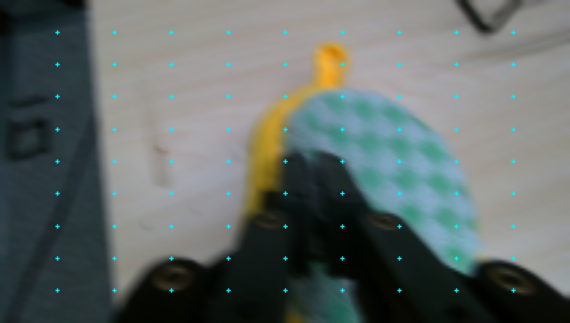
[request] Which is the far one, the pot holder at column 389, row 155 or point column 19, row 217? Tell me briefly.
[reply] I think point column 19, row 217.
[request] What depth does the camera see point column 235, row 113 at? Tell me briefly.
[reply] Estimated at 0.181 m.
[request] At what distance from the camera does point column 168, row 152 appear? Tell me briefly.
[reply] Approximately 0.172 m.
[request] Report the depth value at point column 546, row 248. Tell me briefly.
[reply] It's about 0.150 m away.
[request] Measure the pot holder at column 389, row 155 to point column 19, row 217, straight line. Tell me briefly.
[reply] My estimate is 1.064 m.
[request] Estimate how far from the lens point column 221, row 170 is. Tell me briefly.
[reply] 0.168 m.
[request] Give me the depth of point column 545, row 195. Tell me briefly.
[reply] Point column 545, row 195 sits about 0.160 m away.
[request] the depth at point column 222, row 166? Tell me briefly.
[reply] Point column 222, row 166 sits about 0.169 m away.
